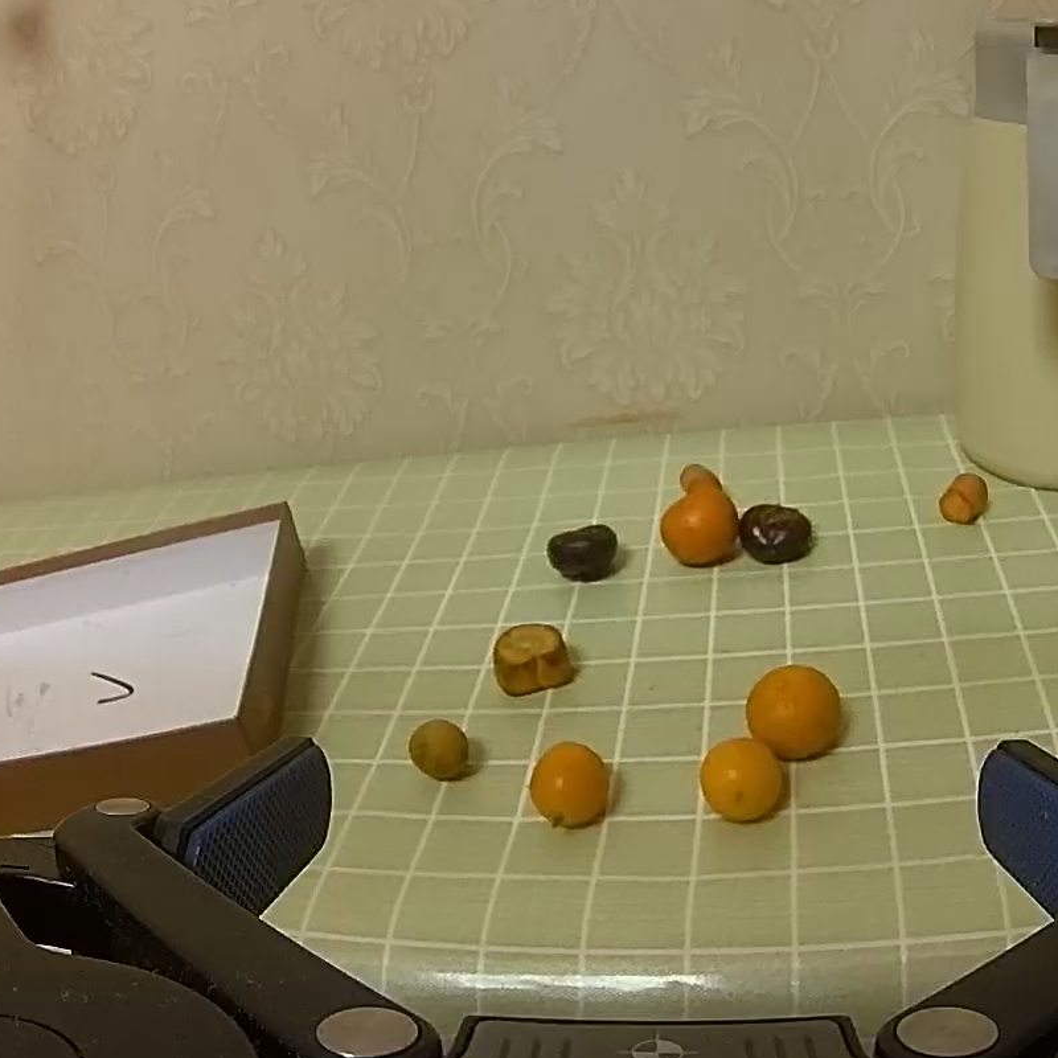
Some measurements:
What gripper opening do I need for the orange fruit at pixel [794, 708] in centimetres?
3.8 cm
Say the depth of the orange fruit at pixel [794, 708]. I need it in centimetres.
38.5 cm
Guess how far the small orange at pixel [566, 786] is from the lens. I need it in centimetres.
37.1 cm
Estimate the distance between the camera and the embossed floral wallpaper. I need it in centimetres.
58.8 cm
